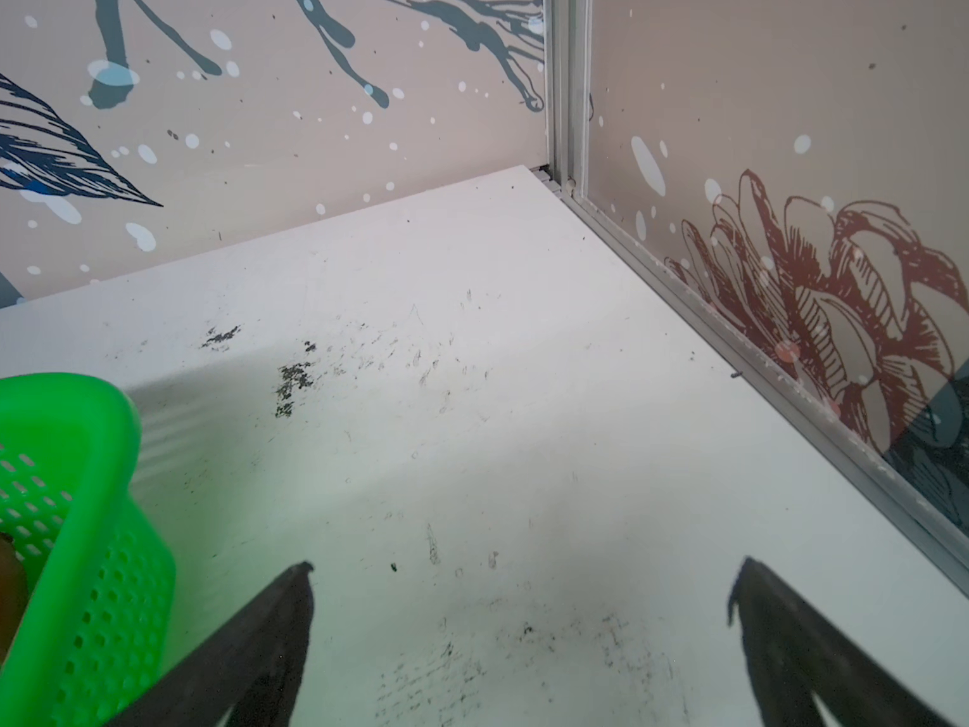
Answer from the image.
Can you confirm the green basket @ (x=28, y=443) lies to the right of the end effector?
No.
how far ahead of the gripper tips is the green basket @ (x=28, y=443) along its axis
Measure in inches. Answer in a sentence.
Along the tool axis, the green basket @ (x=28, y=443) sits beyond the tool tip by 3.5 in.
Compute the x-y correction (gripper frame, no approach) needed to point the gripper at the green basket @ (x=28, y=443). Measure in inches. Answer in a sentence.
In the tool frame, pointing the fingers straight at the green basket @ (x=28, y=443) calls for a shift of 8.6 in left and 1.4 in down.
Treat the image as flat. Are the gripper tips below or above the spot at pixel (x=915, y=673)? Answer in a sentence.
The gripper tips appear above the spot at pixel (x=915, y=673) in the image.
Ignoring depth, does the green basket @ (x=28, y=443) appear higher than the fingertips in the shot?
Yes.
